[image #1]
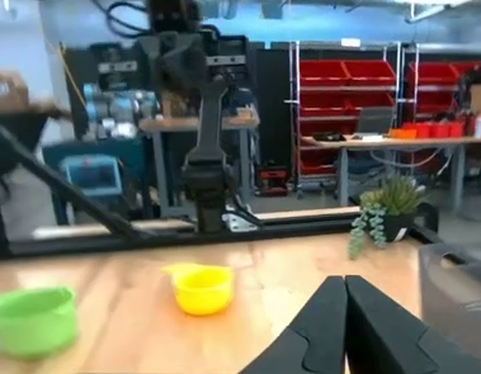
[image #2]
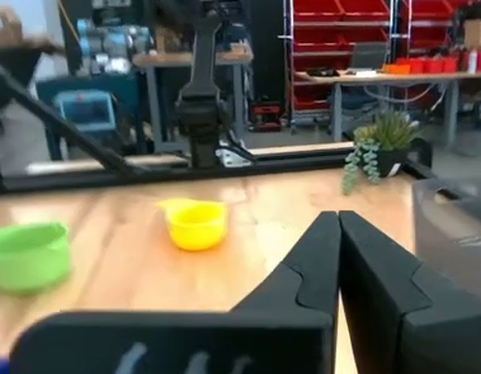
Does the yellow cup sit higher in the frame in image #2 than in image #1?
Yes
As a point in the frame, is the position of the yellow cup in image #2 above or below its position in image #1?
Above
